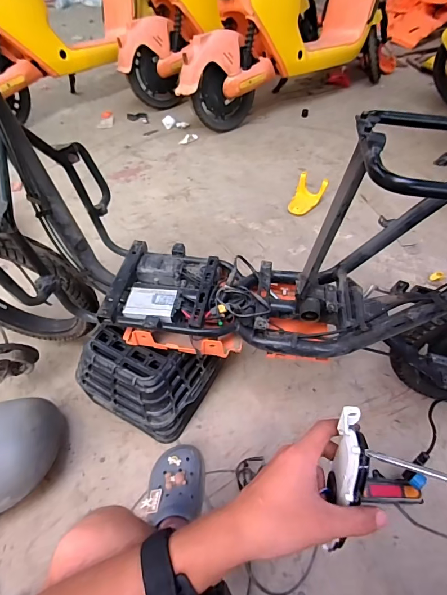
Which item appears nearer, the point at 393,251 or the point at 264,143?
the point at 393,251

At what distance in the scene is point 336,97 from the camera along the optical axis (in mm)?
2097

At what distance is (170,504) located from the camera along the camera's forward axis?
67.1 centimetres

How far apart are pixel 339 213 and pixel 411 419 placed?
61.5cm

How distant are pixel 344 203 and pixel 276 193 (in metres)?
0.99

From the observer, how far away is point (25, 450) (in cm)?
67.9

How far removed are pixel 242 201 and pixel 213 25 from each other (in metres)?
0.97

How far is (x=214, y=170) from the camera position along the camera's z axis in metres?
1.57

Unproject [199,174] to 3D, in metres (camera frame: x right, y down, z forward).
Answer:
(-0.107, -0.550, 1.545)

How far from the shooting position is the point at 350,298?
2.348ft

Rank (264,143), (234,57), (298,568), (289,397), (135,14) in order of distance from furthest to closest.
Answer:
(135,14) → (264,143) → (234,57) → (289,397) → (298,568)

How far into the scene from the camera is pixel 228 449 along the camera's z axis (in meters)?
0.80

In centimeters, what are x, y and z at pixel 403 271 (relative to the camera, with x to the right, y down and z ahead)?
(60.5, -8.8, 116.1)

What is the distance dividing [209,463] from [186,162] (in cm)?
130.9

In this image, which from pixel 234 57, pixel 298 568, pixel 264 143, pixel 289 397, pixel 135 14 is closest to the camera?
pixel 298 568

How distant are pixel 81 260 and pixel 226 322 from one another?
314mm

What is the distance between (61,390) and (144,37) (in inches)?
68.08

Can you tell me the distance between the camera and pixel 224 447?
80.2cm

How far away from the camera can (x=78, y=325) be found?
2.908ft

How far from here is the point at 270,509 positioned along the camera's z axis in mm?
274

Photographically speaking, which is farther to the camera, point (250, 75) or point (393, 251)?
point (250, 75)

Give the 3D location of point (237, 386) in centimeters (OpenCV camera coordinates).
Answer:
(3.7, 23.2, 90.2)

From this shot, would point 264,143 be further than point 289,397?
Yes
